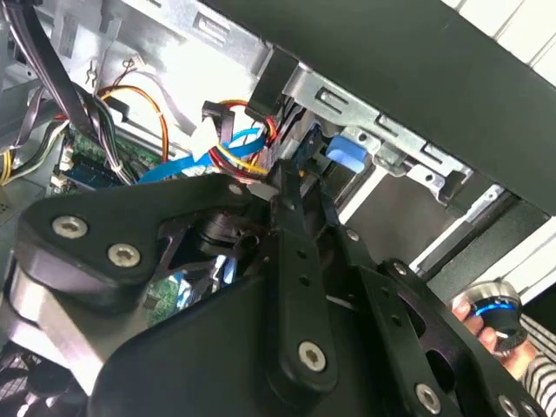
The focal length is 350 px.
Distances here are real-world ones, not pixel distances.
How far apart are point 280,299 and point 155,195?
0.139 ft

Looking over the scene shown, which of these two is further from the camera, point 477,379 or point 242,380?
point 477,379

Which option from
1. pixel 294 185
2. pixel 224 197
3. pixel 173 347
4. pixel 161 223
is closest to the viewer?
pixel 173 347

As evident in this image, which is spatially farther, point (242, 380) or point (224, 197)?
point (224, 197)

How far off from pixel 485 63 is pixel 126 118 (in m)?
0.276

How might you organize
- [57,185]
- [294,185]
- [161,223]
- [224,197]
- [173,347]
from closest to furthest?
[173,347]
[161,223]
[224,197]
[294,185]
[57,185]

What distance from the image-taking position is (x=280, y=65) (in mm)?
118

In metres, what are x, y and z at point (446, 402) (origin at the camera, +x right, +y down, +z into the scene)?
(0.033, 0.038, 0.067)

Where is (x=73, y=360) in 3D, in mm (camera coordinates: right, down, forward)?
(-38, 29, 64)

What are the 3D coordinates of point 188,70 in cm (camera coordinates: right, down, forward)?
(-7.2, -11.1, 28.1)

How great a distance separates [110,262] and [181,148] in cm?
26.3

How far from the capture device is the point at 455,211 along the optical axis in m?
0.147

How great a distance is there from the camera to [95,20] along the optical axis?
8.28 inches

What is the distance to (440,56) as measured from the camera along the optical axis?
110mm

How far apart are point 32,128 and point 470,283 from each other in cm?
27.0

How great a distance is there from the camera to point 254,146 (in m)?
0.208

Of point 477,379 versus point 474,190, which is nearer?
point 477,379

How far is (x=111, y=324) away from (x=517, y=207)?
0.150 m

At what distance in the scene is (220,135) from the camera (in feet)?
0.533

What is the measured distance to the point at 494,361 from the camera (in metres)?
0.089

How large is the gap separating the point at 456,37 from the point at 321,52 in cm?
4.2

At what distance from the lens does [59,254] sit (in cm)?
6.2

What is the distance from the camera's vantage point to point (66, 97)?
172 millimetres
